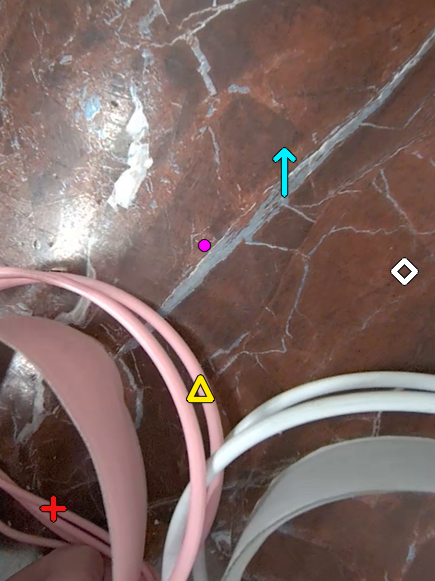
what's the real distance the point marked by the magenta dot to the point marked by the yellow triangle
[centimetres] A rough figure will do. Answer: around 6 centimeters
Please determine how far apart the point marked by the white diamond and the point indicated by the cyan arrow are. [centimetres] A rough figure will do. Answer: around 7 centimeters
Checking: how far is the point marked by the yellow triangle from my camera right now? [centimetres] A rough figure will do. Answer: around 17 centimeters
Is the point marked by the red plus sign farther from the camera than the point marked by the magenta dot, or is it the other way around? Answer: the point marked by the red plus sign
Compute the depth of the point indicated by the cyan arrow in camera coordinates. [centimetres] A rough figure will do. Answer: around 16 centimeters
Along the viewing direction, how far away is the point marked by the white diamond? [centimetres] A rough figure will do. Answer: around 16 centimeters
